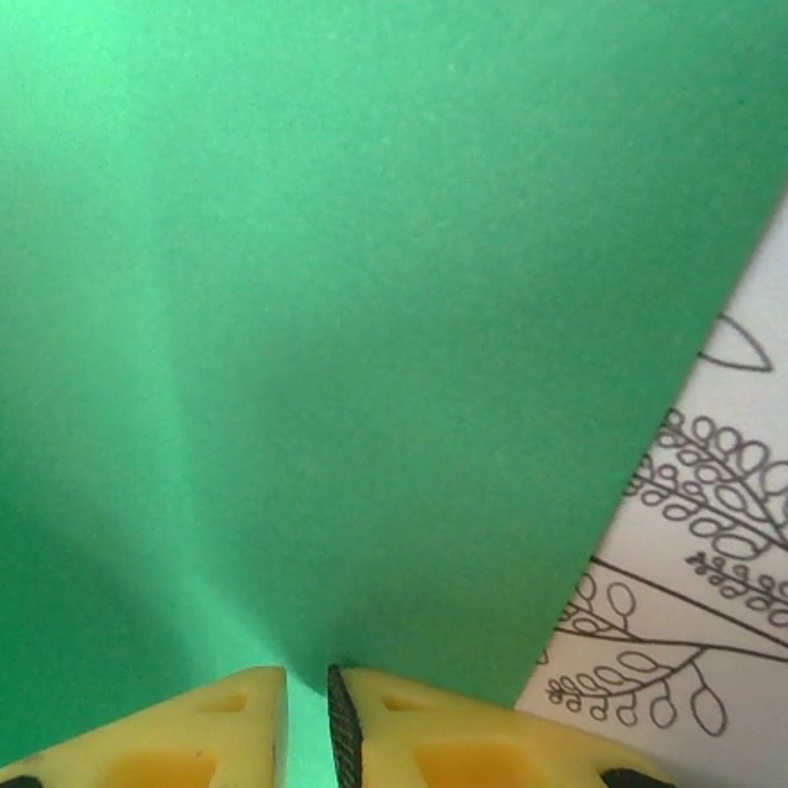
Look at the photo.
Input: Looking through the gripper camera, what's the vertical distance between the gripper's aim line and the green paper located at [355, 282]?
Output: 56 mm up
